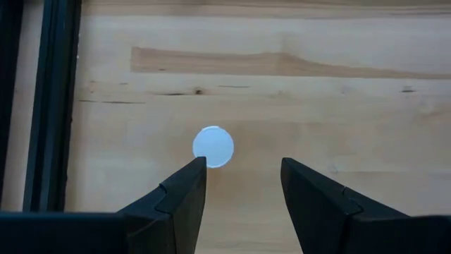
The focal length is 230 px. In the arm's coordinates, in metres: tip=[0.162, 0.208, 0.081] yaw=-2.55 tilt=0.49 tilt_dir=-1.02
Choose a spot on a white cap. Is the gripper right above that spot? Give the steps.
White cap: pixel (213, 141)
Where the gripper would land: (235, 164)
Error right in the picture ≈ -0.019 m
Error up in the picture ≈ 0.017 m
Picture right, in the arm's axes = (cos(yaw), sin(yaw)) = (cos(-2.55), sin(-2.55)) = (-0.830, -0.558)
Picture up, in the arm's axes = (-sin(yaw), cos(yaw)) = (0.558, -0.830)
Move = error right × picture right + error up × picture up = -0.019 × (-0.830, -0.558) + 0.017 × (0.558, -0.830) = (0.025, -0.004) m
Target = tip + move = (0.162, 0.208) + (0.025, -0.004) = (0.187, 0.204) m
Distance to move = √(0.025² + (-0.004)²) = 0.025 m
Lined up (within 0.02 m)? 0.025 ≥ 0.02, so no
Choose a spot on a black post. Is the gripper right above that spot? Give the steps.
Black post: pixel (44, 193)
Where the gripper would land: (235, 164)
Error right in the picture ≈ -0.163 m
Error up in the picture ≈ -0.024 m
Picture right, in the arm's axes = (cos(yaw), sin(yaw)) = (cos(-2.55), sin(-2.55)) = (-0.830, -0.558)
Picture up, in the arm's axes = (-sin(yaw), cos(yaw)) = (0.558, -0.830)
Move = error right × picture right + error up × picture up = -0.163 × (-0.830, -0.558) + (-0.024) × (0.558, -0.830) = (0.122, 0.111) m
Target = tip + move = (0.162, 0.208) + (0.122, 0.111) = (0.284, 0.319) m
Distance to move = √(0.122² + 0.111²) = 0.165 m
Lined up (within 0.02 m)? 0.165 ≥ 0.02, so no
